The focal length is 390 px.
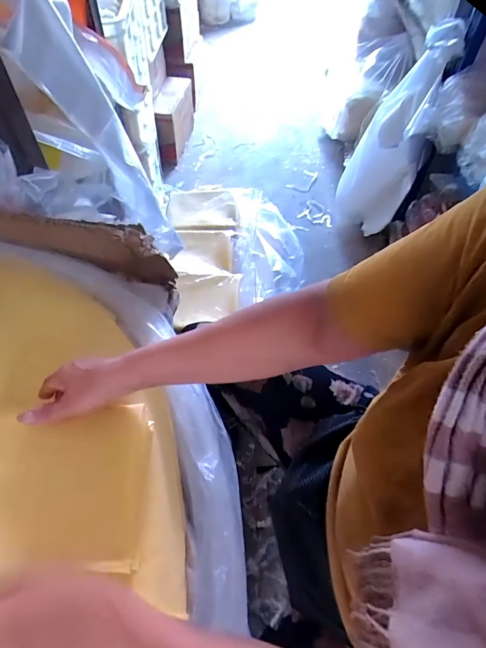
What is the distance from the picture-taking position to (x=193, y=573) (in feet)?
1.420

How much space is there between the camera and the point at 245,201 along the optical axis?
109.8 centimetres

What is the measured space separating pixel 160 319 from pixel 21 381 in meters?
0.210

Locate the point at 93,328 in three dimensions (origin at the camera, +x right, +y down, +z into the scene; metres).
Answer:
(-0.222, 0.007, 0.575)

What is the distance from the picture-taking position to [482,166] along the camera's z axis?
32.74 inches

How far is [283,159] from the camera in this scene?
1.613m

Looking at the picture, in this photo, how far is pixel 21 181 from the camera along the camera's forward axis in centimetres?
52.9

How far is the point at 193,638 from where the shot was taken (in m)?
0.301

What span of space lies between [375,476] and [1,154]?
0.593m

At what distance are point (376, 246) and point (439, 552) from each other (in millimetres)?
1356

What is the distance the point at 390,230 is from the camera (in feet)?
4.502

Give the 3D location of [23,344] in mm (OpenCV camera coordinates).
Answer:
(-312, 29, 550)

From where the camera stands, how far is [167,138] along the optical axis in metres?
1.590

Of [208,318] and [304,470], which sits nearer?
[304,470]

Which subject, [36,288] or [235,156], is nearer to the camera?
[36,288]

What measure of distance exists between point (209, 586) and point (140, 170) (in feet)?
1.763

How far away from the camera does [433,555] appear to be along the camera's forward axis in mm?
205

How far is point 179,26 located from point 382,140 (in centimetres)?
103.6

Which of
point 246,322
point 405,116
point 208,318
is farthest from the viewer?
point 405,116

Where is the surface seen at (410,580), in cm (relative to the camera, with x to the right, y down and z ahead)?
(9.1, 14.0, 21.0)

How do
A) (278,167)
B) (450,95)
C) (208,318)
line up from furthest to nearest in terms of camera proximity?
1. (278,167)
2. (450,95)
3. (208,318)

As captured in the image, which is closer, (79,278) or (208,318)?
(79,278)

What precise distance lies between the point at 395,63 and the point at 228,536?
1644 millimetres
